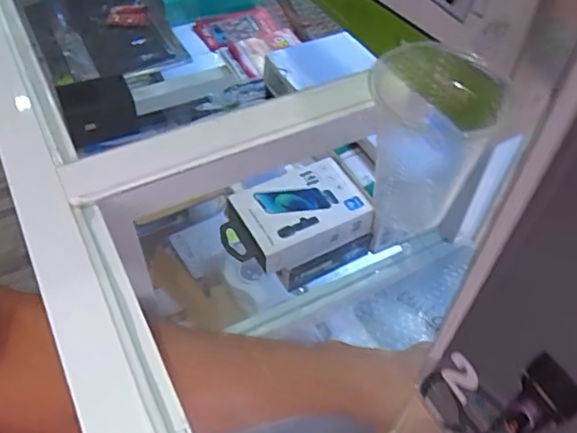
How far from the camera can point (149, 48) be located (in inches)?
30.21

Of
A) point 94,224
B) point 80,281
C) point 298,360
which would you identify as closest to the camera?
point 80,281

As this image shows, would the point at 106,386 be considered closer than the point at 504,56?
Yes

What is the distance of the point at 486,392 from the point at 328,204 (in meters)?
0.352

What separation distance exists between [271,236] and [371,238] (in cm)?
11.2

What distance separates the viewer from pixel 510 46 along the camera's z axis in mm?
282

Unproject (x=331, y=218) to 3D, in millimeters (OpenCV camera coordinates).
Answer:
(41, 2, 525)

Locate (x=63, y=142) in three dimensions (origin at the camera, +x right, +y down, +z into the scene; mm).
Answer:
(-129, -43, 318)

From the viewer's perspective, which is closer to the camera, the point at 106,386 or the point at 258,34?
the point at 106,386

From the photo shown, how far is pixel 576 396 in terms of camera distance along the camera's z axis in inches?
5.83

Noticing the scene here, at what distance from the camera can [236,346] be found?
37.4cm

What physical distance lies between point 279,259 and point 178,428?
286 millimetres

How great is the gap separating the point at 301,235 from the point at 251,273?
0.236m

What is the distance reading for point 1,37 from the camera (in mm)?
373

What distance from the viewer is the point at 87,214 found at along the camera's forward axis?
0.954 feet

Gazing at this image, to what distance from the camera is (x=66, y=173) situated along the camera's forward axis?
11.80 inches

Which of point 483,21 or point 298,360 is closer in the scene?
point 483,21

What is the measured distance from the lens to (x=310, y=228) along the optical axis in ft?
1.689

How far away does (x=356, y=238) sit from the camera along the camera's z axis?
54.6 centimetres

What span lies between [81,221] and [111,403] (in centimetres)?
10.3

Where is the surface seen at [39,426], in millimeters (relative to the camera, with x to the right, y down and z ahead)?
(-150, 127, 336)

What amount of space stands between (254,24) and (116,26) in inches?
7.73

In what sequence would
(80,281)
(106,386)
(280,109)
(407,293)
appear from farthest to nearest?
(407,293) → (280,109) → (80,281) → (106,386)
